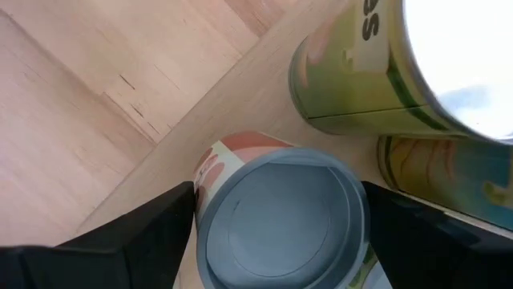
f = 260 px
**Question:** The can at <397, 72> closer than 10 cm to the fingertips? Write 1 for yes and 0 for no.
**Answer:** 1

